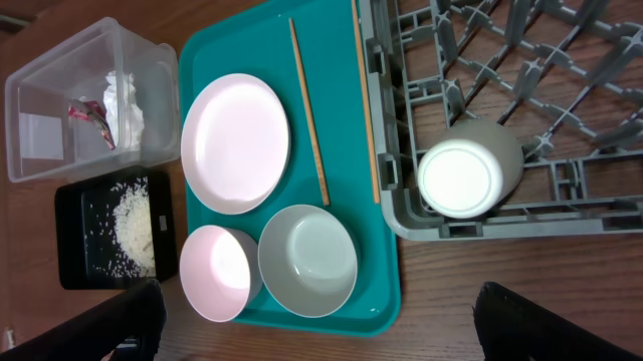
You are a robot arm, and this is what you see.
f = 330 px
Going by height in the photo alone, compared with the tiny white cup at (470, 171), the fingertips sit lower.
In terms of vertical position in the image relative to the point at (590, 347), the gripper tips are further up.
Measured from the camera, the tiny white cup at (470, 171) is 9 inches away.
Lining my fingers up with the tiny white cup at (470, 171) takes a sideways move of 4 inches right.
